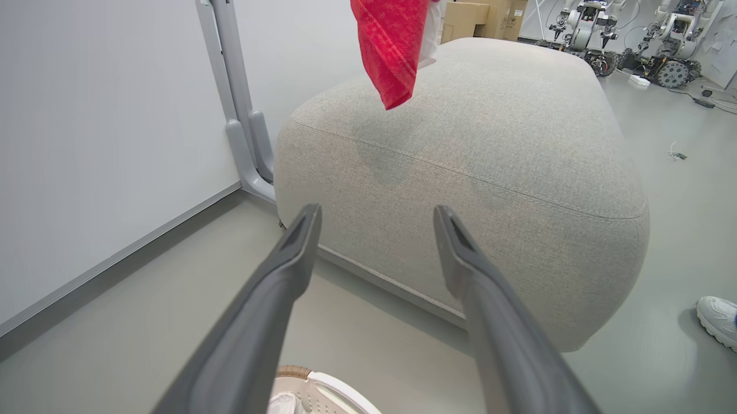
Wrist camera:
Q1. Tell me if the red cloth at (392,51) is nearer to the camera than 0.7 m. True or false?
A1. true

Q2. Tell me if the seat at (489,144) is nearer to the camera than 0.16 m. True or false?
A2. false

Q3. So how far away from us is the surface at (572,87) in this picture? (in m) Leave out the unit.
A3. 0.561

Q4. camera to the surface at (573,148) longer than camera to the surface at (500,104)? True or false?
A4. false

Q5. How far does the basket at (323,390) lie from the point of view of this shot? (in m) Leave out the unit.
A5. 0.312

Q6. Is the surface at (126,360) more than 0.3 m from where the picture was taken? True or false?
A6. true

